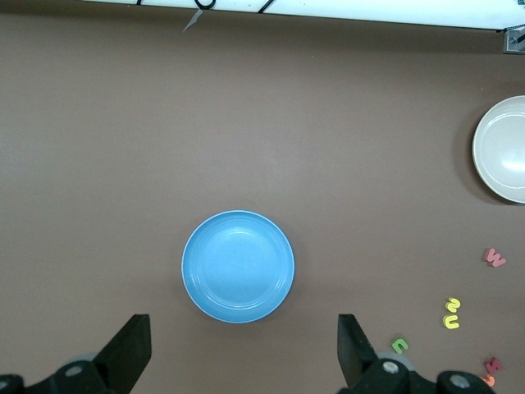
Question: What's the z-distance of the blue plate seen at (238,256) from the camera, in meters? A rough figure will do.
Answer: Estimated at 0.58 meters.

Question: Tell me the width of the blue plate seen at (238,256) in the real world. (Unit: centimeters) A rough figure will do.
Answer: Maybe 20 centimeters.

